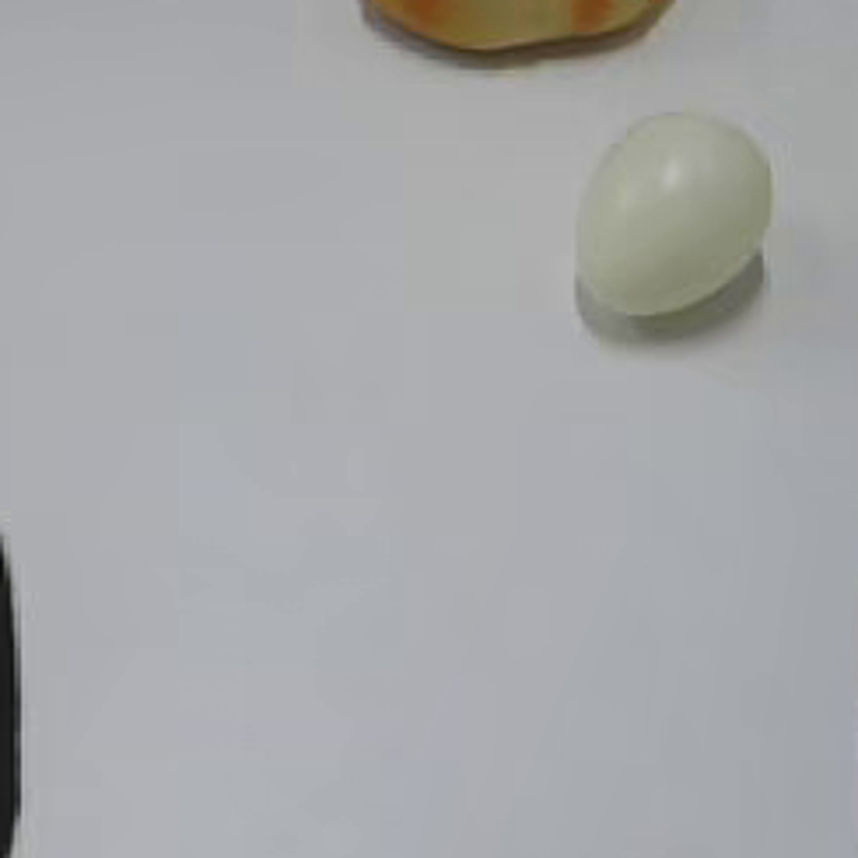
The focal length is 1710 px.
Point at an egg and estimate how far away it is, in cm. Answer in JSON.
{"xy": [670, 208], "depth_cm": 43.9}
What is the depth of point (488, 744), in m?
0.37
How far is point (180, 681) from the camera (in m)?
0.38
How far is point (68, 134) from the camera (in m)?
0.50
